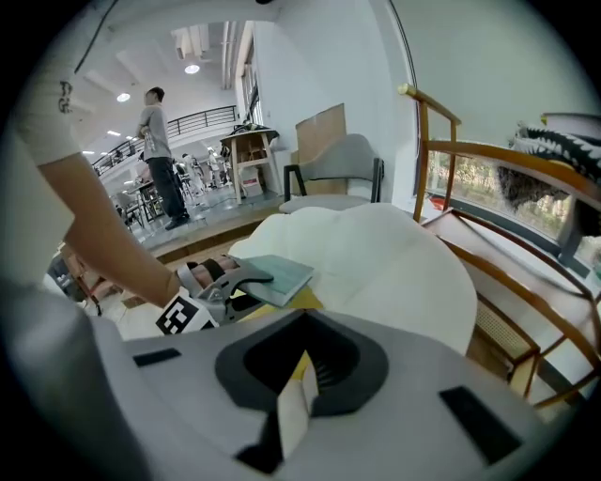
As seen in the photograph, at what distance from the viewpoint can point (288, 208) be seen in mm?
674

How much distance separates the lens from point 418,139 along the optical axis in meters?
0.542

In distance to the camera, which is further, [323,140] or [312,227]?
[323,140]

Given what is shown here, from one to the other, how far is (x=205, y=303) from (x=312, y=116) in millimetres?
1320

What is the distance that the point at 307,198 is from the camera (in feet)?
2.575

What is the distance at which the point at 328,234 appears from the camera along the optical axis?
439 mm

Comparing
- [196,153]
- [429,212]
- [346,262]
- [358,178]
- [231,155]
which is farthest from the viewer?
[196,153]

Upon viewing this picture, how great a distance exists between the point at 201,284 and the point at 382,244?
362 mm

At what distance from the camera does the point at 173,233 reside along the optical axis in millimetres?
1199

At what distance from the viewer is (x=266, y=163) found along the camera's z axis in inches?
75.53

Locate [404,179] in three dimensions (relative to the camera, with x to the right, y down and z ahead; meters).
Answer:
(0.523, -0.320, 0.621)

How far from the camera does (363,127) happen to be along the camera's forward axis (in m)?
0.618

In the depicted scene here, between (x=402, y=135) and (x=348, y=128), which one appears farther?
(x=348, y=128)

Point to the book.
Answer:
(277, 274)

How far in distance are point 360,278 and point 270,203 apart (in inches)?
56.41

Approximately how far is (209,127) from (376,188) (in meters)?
7.455

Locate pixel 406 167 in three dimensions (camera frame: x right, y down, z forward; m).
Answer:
(0.525, -0.378, 0.593)

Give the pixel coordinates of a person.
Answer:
[155,155]

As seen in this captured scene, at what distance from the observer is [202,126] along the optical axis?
13.953 feet
